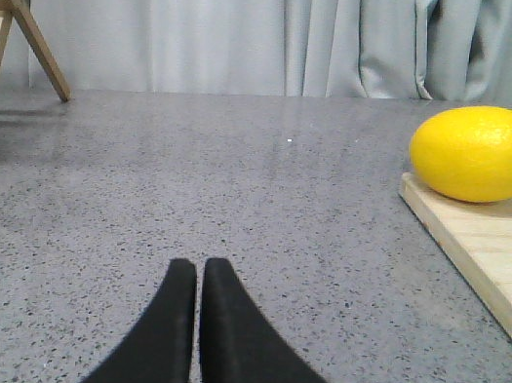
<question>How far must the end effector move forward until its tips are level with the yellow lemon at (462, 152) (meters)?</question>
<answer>0.194m.</answer>
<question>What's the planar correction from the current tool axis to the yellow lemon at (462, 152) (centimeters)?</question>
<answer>Right 17.2cm, down 3.6cm.</answer>
